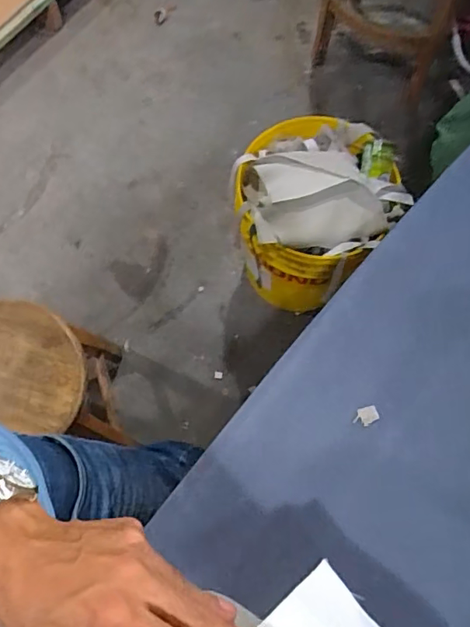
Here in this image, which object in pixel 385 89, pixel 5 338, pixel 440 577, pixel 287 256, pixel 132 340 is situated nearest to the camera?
pixel 440 577

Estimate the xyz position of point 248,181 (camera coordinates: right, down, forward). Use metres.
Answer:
(0.028, -0.268, 1.067)

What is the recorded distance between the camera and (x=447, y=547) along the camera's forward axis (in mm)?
469

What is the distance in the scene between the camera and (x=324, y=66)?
1590 mm

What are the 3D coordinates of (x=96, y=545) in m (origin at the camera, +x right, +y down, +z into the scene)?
(-0.077, 0.129, 0.287)

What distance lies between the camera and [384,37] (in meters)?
1.458

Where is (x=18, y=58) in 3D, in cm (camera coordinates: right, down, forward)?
(-61.9, -72.7, 150.8)

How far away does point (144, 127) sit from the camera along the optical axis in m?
1.615

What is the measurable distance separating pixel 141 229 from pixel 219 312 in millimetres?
308

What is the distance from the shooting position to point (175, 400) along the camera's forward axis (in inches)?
49.95

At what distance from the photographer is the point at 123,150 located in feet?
5.060

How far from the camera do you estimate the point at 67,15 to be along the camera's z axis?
1664 mm

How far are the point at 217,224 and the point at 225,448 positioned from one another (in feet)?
3.080

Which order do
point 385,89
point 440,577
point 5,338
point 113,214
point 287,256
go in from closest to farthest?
point 440,577, point 5,338, point 287,256, point 113,214, point 385,89

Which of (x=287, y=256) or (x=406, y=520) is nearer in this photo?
(x=406, y=520)

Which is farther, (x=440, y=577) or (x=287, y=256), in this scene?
(x=287, y=256)

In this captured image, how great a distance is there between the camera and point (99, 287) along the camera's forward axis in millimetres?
1310

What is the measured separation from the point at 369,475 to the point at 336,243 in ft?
1.882

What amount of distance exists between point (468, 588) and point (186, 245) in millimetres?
1054

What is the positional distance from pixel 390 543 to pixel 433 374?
0.556ft

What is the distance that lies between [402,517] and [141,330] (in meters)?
0.941

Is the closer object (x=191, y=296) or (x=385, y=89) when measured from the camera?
(x=191, y=296)

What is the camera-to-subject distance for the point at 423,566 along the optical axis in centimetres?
46.4
